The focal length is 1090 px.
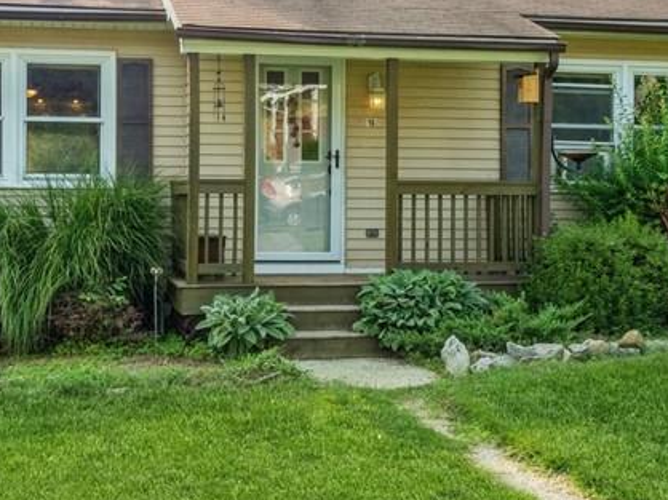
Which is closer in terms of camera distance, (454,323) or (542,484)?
(542,484)

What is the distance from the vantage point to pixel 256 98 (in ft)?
33.0

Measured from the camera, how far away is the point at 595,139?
1160cm

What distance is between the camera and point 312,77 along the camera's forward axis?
10841 mm

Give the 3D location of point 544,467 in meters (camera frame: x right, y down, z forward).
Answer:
(1.14, 1.17, 6.02)

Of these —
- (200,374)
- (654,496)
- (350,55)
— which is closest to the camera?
(654,496)

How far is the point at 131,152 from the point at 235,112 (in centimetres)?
109

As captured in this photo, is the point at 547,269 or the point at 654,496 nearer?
the point at 654,496

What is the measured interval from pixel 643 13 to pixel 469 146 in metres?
2.41

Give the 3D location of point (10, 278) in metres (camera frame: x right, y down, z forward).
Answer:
(-2.65, 0.23, 8.95)

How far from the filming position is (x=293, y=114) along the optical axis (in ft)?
35.5

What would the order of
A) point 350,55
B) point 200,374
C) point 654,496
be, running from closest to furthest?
point 654,496 → point 200,374 → point 350,55

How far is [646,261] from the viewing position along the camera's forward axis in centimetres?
967

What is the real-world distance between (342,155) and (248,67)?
1743 mm

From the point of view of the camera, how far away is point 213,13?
30.9 feet

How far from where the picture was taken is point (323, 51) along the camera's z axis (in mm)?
9417

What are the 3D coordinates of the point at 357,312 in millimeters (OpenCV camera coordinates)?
(203, 540, 9633)

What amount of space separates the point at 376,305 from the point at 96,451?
3.77m

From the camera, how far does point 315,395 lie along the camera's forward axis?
7406 mm

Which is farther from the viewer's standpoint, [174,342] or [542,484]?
[174,342]

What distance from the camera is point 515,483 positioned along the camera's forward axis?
18.9 feet

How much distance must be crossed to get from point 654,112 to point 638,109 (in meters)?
0.20

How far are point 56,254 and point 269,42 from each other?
2.54 m
